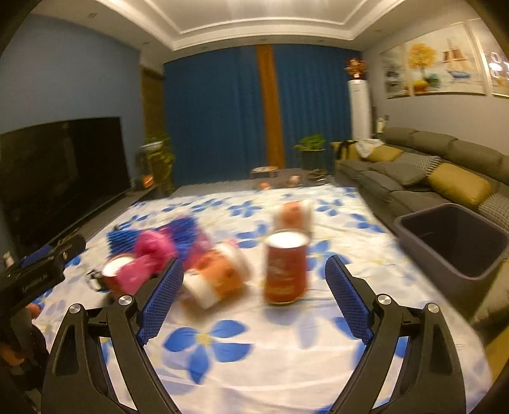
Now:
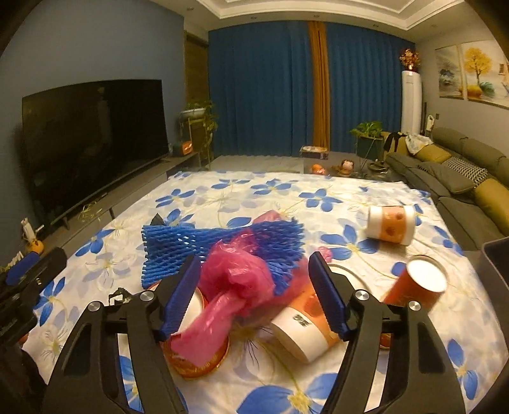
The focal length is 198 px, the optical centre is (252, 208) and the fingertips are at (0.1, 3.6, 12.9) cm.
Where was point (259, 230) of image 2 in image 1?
[173, 225]
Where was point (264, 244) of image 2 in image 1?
[175, 233]
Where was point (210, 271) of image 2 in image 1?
[137, 246]
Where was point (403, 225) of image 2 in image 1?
[299, 214]
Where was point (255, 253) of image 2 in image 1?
[168, 239]
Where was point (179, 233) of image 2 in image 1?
[130, 233]
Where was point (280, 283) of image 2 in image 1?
[182, 254]
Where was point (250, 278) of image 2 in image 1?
[156, 244]
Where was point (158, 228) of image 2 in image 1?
[117, 232]
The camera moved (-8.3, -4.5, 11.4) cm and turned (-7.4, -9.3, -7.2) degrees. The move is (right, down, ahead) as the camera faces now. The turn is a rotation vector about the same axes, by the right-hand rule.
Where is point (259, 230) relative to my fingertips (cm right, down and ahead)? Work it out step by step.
Match in image 1: (173, 225)
Lens distortion: too large to triangulate
Depth by eye: about 18.5 cm
Right of the camera = (x - centre x) * depth / focal length = (259 - 252) * 18.5 / 198 = 0.7 cm
Down from the camera = (y - centre y) * depth / focal length = (230 - 208) * 18.5 / 198 = 2.1 cm
Offset = (right, down, depth) - fingertips = (0.7, 2.1, 18.5) - (0.1, 3.6, 12.9) = (0.6, -1.5, 5.6) cm
Between the fingers? no
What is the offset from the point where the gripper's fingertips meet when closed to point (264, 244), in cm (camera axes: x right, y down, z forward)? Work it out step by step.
Match in image 1: (175, 233)
Lens distortion: too large to triangulate
Depth by eye: about 17.8 cm
Right of the camera = (x - centre x) * depth / focal length = (264 - 252) * 17.8 / 198 = 1.1 cm
Down from the camera = (y - centre y) * depth / focal length = (244 - 208) * 17.8 / 198 = 3.2 cm
Offset = (right, down, depth) - fingertips = (1.1, 3.2, 17.8) - (0.1, 3.6, 12.9) = (1.0, -0.4, 4.9) cm
Between the fingers? no
